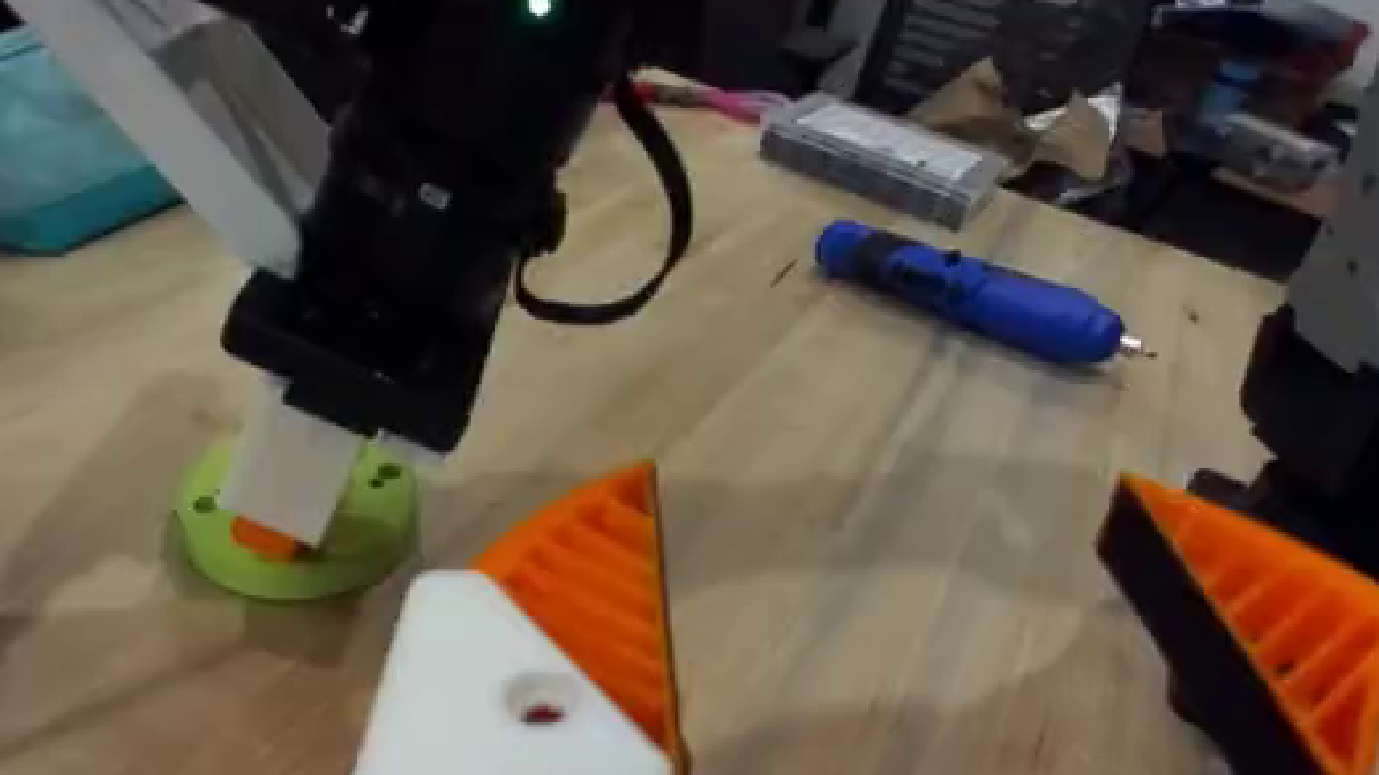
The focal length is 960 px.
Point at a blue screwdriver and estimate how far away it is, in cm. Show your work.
Position in the image: (980, 286)
Opposite edges: (813, 248), (1143, 351)
Span in pixels = √((1143 - 813)² + (351 - 248)²) = 346 px
Actual span ≈ 23.1 cm
Depth = focal length × actual span / span in pixels = 960 × 23.1 / 346 = 64.1 cm
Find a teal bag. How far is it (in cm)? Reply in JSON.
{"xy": [27, 141], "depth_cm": 49.1}
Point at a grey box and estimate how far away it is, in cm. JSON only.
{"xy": [888, 152], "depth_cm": 80.1}
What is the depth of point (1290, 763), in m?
0.12
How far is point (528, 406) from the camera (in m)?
0.48
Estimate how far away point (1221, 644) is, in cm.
14.1
